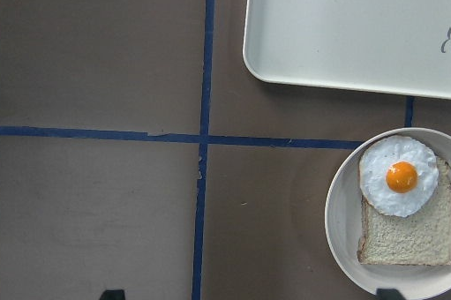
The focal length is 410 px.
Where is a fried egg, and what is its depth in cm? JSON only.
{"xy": [398, 165], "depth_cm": 45.2}
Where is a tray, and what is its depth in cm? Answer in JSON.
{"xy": [372, 15], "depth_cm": 47.0}
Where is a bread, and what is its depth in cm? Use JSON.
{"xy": [417, 239], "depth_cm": 47.0}
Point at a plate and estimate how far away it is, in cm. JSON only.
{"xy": [419, 283], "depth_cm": 47.8}
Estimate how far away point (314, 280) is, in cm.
48.7
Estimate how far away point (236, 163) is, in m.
0.474
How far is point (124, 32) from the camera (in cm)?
45.9
